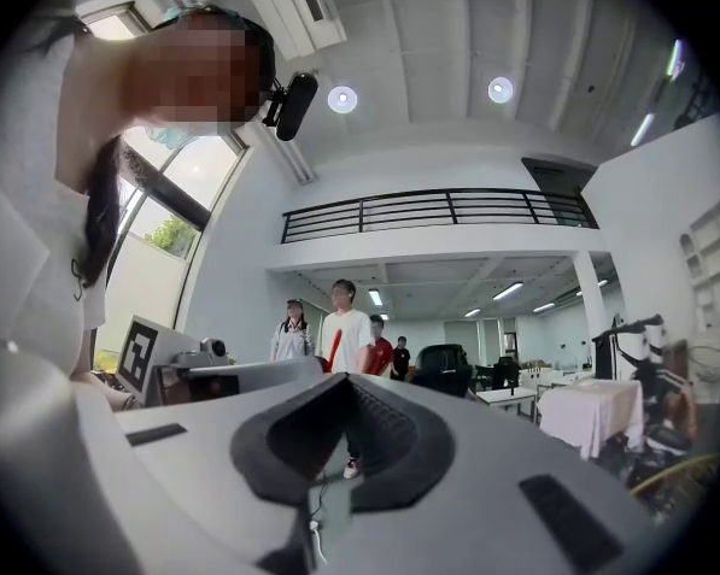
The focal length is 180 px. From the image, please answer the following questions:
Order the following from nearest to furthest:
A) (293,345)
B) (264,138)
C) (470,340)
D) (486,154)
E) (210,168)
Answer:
(293,345)
(210,168)
(264,138)
(486,154)
(470,340)

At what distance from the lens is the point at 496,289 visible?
163.85 inches

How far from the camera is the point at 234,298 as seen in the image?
2232mm

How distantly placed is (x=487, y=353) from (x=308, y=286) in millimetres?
5734

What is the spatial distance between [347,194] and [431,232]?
5.909ft

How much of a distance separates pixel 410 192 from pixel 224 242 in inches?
120.84

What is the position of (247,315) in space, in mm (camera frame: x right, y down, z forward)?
(-1665, 416, 2437)

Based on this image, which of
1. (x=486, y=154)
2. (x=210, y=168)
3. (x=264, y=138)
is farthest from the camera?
(x=486, y=154)

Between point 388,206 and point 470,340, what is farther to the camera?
point 470,340

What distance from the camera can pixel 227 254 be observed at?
2148 mm

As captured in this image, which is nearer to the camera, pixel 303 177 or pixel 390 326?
pixel 303 177

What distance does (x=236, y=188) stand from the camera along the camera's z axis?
2248mm

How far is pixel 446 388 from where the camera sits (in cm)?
101.9

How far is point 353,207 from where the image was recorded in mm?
3119

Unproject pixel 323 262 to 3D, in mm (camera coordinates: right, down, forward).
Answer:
(-557, -390, 2752)

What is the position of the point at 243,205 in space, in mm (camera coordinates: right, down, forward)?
(-1806, -1274, 2386)

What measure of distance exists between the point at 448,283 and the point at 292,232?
342.3 centimetres

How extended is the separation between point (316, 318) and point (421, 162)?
4.43 metres

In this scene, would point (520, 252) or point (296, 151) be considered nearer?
point (520, 252)

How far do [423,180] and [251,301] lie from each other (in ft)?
12.07

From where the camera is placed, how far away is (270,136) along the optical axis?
8.768 feet

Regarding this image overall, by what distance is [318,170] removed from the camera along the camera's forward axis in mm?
3715

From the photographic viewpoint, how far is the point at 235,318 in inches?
87.43
